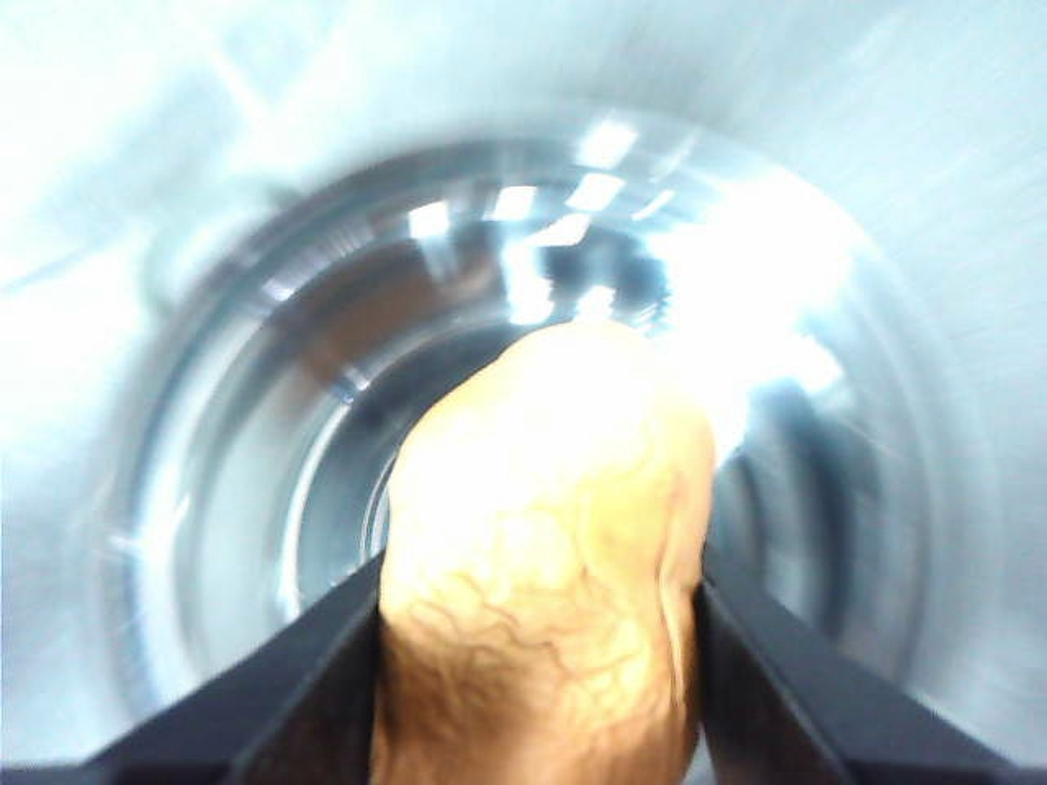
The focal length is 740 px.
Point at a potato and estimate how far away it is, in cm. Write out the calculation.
Position in the image: (550, 483)
Opposite edges: (388, 548), (699, 562)
Span in pixels = √((699 - 388)² + (562 - 548)²) = 311 px
Actual span ≈ 4.1 cm
Depth = focal length × actual span / span in pixels = 740 × 4.1 / 311 = 9.8 cm
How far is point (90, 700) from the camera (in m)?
0.325
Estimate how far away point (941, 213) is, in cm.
36.8
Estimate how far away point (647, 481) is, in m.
0.094
